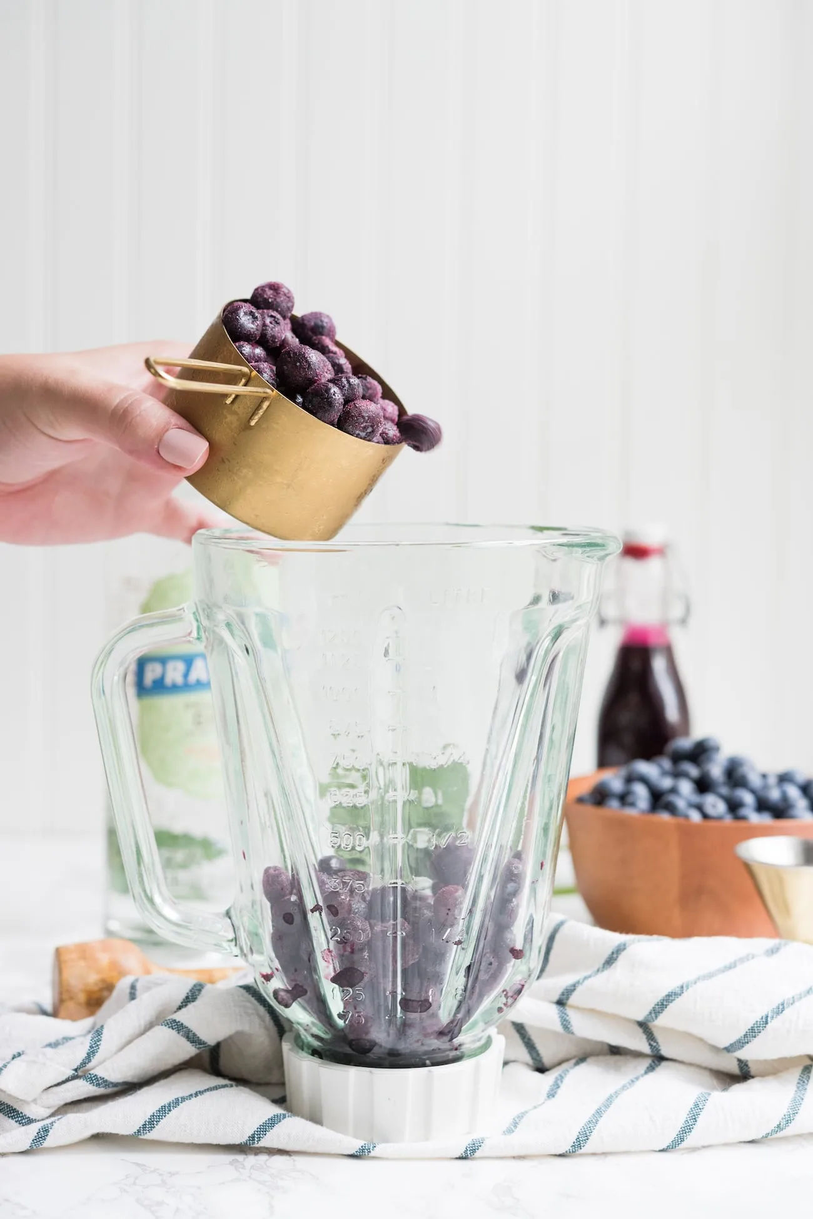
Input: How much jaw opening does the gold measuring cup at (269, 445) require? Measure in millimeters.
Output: 71 millimeters.
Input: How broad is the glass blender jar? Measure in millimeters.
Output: 203 millimeters.
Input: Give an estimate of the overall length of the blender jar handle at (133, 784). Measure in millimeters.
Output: 109 millimeters.
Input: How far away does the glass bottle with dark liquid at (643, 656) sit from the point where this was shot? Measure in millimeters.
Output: 1048 millimeters.
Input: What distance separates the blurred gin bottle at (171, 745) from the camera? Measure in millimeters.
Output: 882 millimeters.
